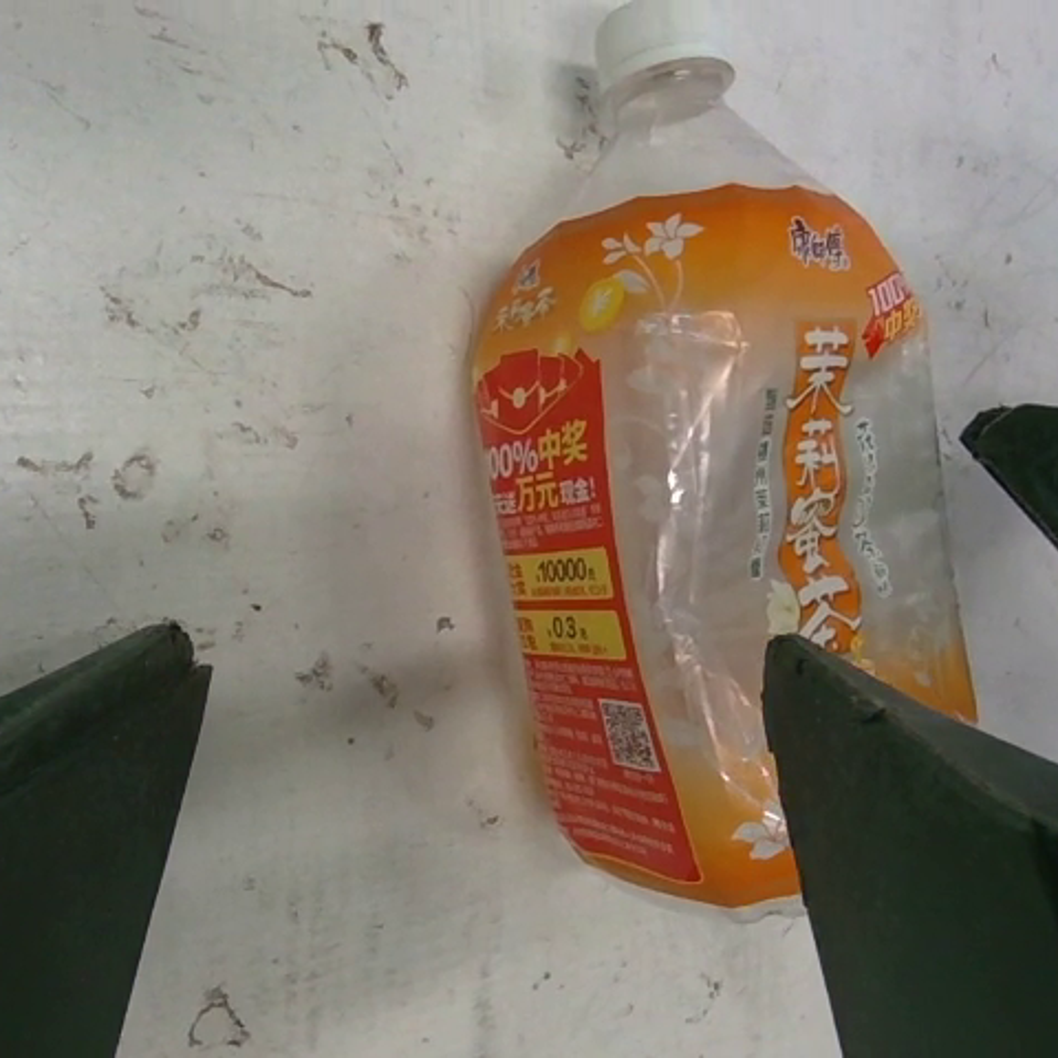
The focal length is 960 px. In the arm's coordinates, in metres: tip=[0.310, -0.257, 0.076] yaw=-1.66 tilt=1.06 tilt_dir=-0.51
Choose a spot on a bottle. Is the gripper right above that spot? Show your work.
Bottle: at (704, 406)
Going straight down, the gripper lands at: (303, 627)
Offset right in the picture ≈ 0.048 m
Offset up in the picture ≈ 0.043 m
Picture right, in the arm's axes = (cos(yaw), sin(yaw)) = (cos(-1.66), sin(-1.66)) = (-0.089, -0.996)
Picture up, in the arm's axes = (-sin(yaw), cos(yaw)) = (0.996, -0.089)
Move = offset right × picture right + offset up × picture up = 0.048 × (-0.089, -0.996) + 0.043 × (0.996, -0.089) = (0.039, -0.052) m
Goal = tip + move = (0.310, -0.257) + (0.039, -0.052) = (0.349, -0.309) m
Distance to move = √(0.039² + (-0.052)²) = 0.065 m
Lined up (within 0.02 m)? 0.065 ≥ 0.02, so no
